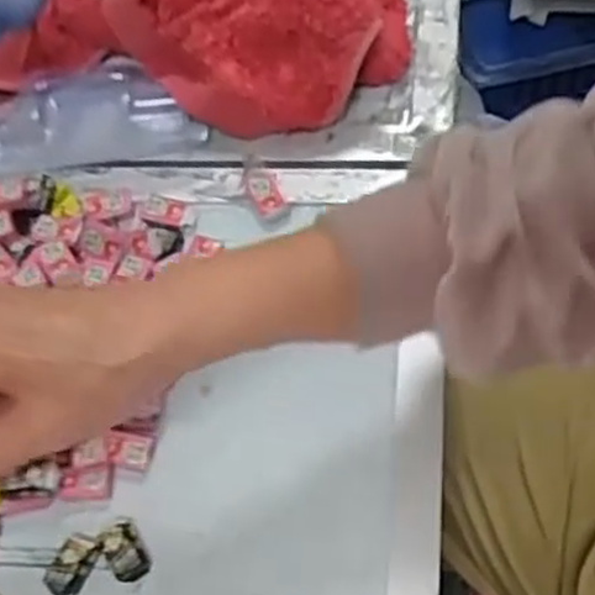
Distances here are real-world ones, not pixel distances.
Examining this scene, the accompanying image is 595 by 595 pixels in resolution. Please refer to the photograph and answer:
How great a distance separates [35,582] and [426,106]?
0.340 m

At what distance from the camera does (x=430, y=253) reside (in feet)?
1.124

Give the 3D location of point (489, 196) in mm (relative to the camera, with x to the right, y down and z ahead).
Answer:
(74, -38, 342)

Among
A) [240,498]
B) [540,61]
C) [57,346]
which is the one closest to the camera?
[57,346]

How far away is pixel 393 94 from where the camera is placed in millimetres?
543

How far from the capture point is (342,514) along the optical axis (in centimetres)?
41.6

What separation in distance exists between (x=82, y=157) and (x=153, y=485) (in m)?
0.222

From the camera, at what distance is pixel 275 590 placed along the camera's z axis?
1.317 ft

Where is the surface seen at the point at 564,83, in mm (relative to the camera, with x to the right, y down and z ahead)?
(259, -203, 862)

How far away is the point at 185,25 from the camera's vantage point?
0.538m

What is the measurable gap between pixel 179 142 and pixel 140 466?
199mm

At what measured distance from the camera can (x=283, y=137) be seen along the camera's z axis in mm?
536

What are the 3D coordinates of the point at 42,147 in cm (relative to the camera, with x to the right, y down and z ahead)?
(-15.1, -8.7, 56.7)

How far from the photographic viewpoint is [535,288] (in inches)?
13.07

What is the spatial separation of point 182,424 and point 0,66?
26.4 cm

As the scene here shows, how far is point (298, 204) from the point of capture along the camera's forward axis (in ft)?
1.696

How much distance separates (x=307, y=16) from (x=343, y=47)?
0.086ft

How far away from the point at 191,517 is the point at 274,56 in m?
0.261

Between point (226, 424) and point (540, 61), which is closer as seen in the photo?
point (226, 424)

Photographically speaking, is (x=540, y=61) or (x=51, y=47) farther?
(x=540, y=61)

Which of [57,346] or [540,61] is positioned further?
[540,61]

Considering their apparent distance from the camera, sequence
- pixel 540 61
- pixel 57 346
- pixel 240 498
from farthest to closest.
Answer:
pixel 540 61 → pixel 240 498 → pixel 57 346

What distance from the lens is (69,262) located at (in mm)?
491
